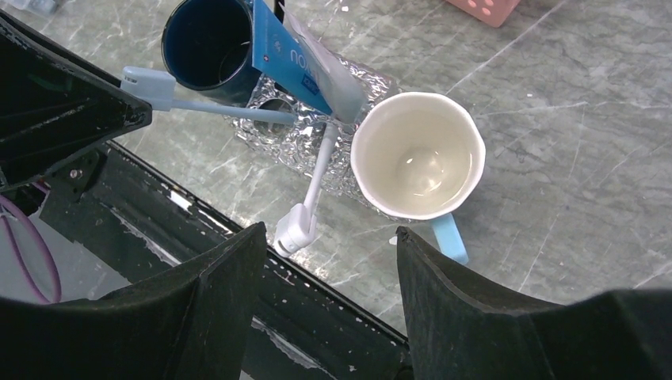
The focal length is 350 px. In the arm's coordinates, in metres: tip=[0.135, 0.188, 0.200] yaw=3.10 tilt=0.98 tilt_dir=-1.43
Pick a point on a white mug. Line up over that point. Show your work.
White mug: pixel (418, 146)
Where the gripper would land: (389, 224)
Error right in the image ≈ 0.031 m
Error up in the image ≈ 0.062 m
Image right, in the arm's axes = (cos(yaw), sin(yaw)) = (cos(3.10), sin(3.10)) = (-0.999, 0.042)
Image up, in the arm's axes = (-sin(yaw), cos(yaw)) = (-0.042, -0.999)
Move = error right × image right + error up × image up = 0.031 × (-0.999, 0.042) + 0.062 × (-0.042, -0.999) = (-0.034, -0.061) m
Goal = tip + move = (0.135, 0.188) + (-0.034, -0.061) = (0.101, 0.127) m
Length of the move = √((-0.034)² + (-0.061)²) = 0.070 m
Lined up already (within 0.02 m)? 0.070 ≥ 0.02, so no
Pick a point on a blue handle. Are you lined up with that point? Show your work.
Blue handle: pixel (451, 245)
Where the gripper would land: (389, 224)
Error right in the image ≈ 0.054 m
Error up in the image ≈ -0.012 m
Image right, in the arm's axes = (cos(yaw), sin(yaw)) = (cos(3.10), sin(3.10)) = (-0.999, 0.042)
Image up, in the arm's axes = (-sin(yaw), cos(yaw)) = (-0.042, -0.999)
Move = error right × image right + error up × image up = 0.054 × (-0.999, 0.042) + (-0.012) × (-0.042, -0.999) = (-0.053, 0.014) m
Goal = tip + move = (0.135, 0.188) + (-0.053, 0.014) = (0.082, 0.202) m
Length of the move = √((-0.053)² + 0.014²) = 0.055 m
Lined up (within 0.02 m)? 0.055 ≥ 0.02, so no
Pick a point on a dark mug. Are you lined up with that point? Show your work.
Dark mug: pixel (206, 39)
Where the gripper would land: (389, 224)
Error right in the image ≈ -0.173 m
Error up in the image ≈ 0.182 m
Image right, in the arm's axes = (cos(yaw), sin(yaw)) = (cos(3.10), sin(3.10)) = (-0.999, 0.042)
Image up, in the arm's axes = (-sin(yaw), cos(yaw)) = (-0.042, -0.999)
Move = error right × image right + error up × image up = -0.173 × (-0.999, 0.042) + 0.182 × (-0.042, -0.999) = (0.165, -0.189) m
Goal = tip + move = (0.135, 0.188) + (0.165, -0.189) = (0.300, -0.001) m
Length of the move = √(0.165² + (-0.189)²) = 0.251 m
Lined up (within 0.02 m)? 0.251 ≥ 0.02, so no
